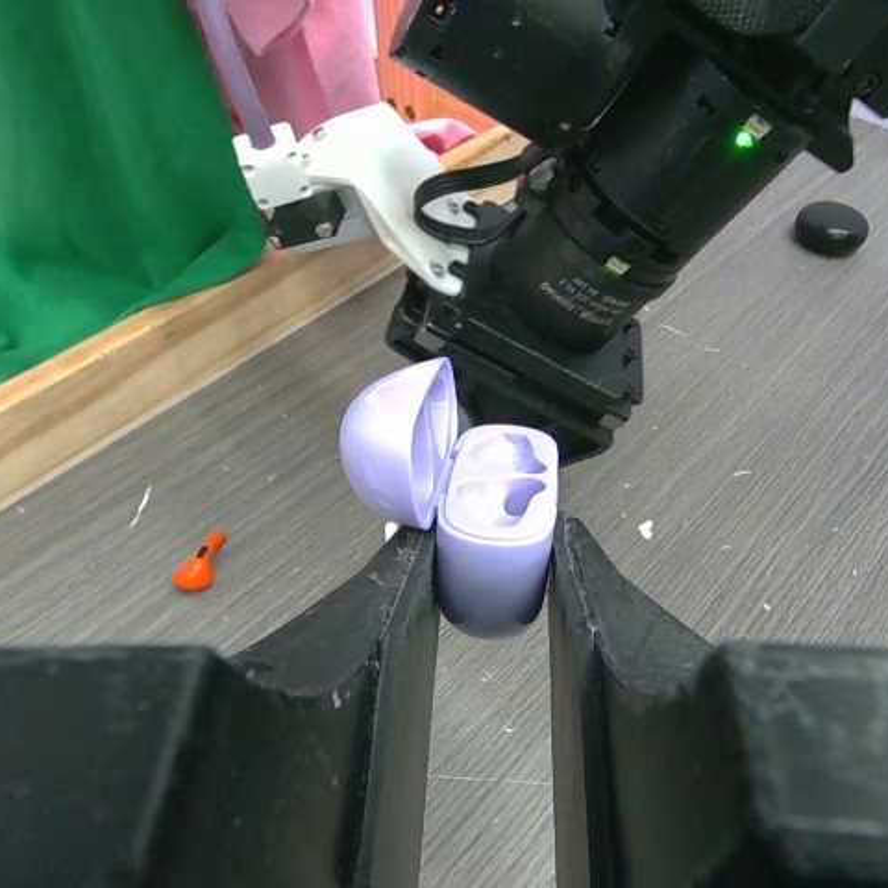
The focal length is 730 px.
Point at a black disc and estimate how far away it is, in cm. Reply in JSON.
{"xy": [831, 226], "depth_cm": 49.5}
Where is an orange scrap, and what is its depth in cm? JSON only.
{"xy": [198, 561], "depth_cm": 31.1}
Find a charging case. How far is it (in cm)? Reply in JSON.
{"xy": [498, 515], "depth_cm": 12.6}
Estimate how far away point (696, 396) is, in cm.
40.5
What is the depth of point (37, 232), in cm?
38.3
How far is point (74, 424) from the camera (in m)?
0.346
